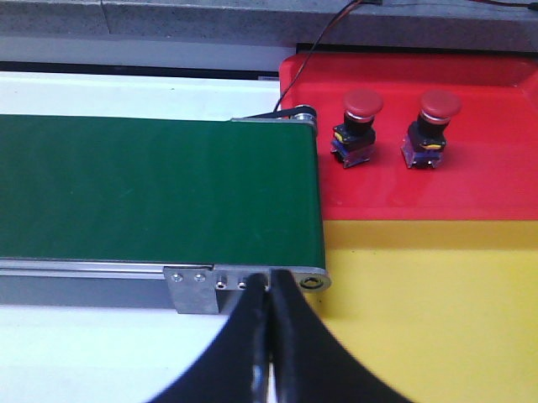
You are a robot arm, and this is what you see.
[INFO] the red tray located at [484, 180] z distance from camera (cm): 42.3
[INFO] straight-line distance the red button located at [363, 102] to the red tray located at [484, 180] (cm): 15.5
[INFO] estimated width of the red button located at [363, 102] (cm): 3.5
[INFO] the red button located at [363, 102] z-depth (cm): 38.1
